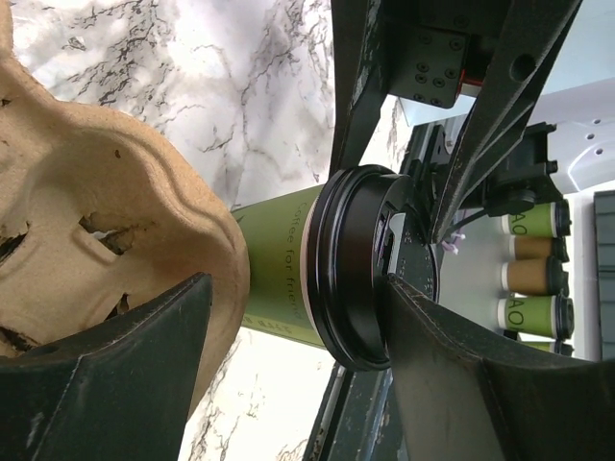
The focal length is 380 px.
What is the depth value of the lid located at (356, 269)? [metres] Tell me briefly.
The lid located at (356, 269) appears at a camera distance of 0.134 metres.
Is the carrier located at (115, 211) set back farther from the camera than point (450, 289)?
No
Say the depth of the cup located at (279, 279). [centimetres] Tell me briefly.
Relative to the camera, the cup located at (279, 279) sits at a depth of 15.0 centimetres.
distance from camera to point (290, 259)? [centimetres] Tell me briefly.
The depth of point (290, 259) is 14.5 centimetres.
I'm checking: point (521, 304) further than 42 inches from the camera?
No
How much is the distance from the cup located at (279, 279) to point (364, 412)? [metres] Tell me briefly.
The straight-line distance between the cup located at (279, 279) and point (364, 412) is 0.263 metres.
